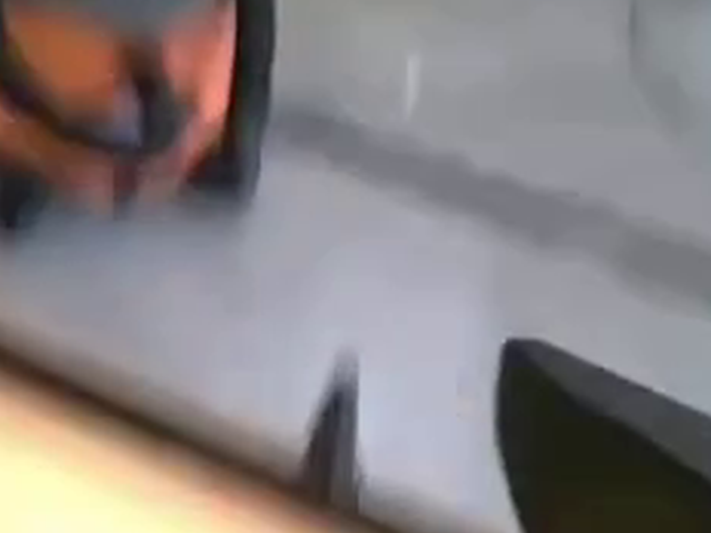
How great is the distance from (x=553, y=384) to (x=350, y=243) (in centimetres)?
166.2

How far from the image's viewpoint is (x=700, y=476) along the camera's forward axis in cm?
8.8

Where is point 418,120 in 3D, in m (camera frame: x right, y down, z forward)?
(0.111, -0.283, 2.004)

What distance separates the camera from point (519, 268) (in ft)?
5.988

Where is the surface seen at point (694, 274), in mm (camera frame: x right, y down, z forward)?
(563, 10, 1902)

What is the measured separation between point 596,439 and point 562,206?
1883mm

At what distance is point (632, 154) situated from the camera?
2085 millimetres

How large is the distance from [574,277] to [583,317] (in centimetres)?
8.7

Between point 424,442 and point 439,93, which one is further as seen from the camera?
point 439,93

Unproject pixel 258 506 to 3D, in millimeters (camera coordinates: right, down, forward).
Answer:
(-48, 117, 492)

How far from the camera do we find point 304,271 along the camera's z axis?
1.706 m

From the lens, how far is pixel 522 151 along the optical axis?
200.2 centimetres

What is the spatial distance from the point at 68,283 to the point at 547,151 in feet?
3.183

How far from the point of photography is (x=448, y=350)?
5.473 feet

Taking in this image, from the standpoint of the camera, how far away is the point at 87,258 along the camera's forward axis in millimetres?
1597

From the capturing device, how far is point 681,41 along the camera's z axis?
93.72 inches

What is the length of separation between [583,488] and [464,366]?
156.7 centimetres

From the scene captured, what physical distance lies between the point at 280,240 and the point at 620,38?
3.390 ft

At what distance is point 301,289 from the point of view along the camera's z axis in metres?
1.677
